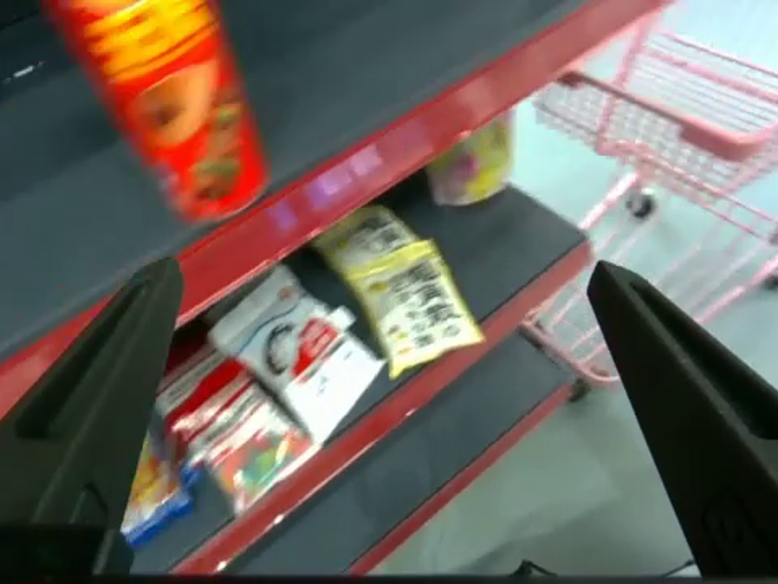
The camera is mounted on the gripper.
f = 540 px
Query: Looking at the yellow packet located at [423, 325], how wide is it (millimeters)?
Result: About 133 mm
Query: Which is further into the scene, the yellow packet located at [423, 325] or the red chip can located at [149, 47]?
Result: The yellow packet
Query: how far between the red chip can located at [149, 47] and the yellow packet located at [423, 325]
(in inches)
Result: About 21.4 in
